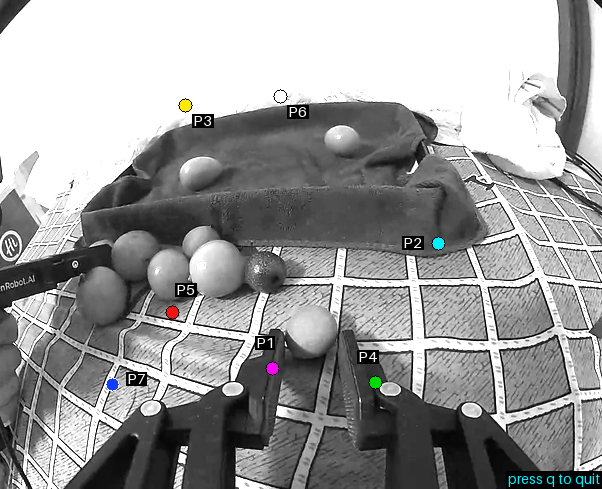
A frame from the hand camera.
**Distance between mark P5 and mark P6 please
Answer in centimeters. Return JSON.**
{"value_cm": 37.6}

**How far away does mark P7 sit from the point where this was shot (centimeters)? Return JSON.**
{"value_cm": 11.8}

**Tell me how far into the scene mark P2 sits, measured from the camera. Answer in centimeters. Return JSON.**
{"value_cm": 15.0}

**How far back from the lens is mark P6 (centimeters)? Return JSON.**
{"value_cm": 39.5}

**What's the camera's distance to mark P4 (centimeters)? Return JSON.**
{"value_cm": 7.7}

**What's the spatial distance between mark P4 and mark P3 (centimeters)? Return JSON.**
{"value_cm": 59.1}

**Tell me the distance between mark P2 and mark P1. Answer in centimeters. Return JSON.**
{"value_cm": 12.2}

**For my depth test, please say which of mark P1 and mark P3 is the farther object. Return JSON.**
{"value": "mark P3"}

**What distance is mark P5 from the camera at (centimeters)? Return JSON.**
{"value_cm": 15.3}

